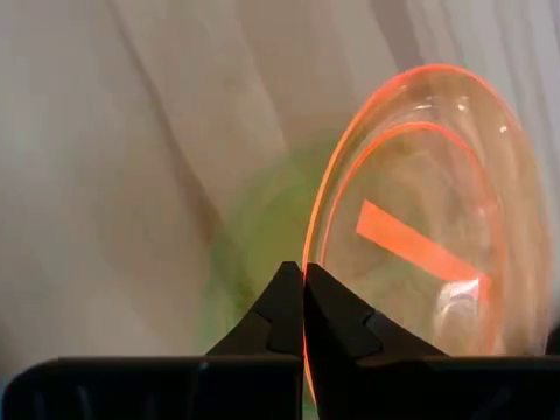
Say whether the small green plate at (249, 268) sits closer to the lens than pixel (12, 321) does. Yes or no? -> no
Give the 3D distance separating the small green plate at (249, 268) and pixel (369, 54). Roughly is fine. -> 13 centimeters
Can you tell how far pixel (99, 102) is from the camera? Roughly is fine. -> 15 centimeters
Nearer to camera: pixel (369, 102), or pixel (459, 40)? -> pixel (369, 102)
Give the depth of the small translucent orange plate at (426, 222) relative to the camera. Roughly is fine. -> 22 centimeters
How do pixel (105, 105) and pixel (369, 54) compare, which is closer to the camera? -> pixel (105, 105)
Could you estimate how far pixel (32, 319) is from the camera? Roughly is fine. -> 14 centimeters
